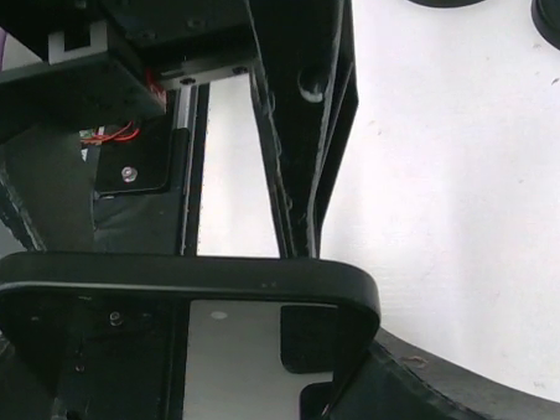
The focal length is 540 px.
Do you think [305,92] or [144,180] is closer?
[305,92]

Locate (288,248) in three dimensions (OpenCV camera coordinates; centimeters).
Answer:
(0.2, 1.2, 17.2)

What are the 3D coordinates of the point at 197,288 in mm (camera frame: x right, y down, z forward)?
(-14, 13, 90)

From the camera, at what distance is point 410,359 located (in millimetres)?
109

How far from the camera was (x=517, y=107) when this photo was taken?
0.44 metres

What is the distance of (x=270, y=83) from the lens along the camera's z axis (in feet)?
0.46

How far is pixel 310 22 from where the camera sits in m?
0.13

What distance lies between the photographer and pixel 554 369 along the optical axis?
353 mm

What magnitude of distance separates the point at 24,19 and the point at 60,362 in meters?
0.11

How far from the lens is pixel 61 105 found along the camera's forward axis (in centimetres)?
18.0

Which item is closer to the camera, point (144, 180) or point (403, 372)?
point (403, 372)

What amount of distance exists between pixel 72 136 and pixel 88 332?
0.12 m

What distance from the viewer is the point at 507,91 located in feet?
1.48

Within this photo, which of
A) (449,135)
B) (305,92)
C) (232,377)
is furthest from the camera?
(449,135)

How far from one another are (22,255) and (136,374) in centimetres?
3.9

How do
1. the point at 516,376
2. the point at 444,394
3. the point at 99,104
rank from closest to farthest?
the point at 444,394
the point at 99,104
the point at 516,376

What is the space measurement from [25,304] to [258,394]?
0.194ft

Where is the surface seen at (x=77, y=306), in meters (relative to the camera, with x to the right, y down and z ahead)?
(-0.038, 0.018, 0.094)

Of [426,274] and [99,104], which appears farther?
[426,274]

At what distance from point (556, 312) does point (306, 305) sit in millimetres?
326

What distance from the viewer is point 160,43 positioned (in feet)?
0.56

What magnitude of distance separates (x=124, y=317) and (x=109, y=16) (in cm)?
10.1

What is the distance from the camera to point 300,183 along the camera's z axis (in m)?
0.16
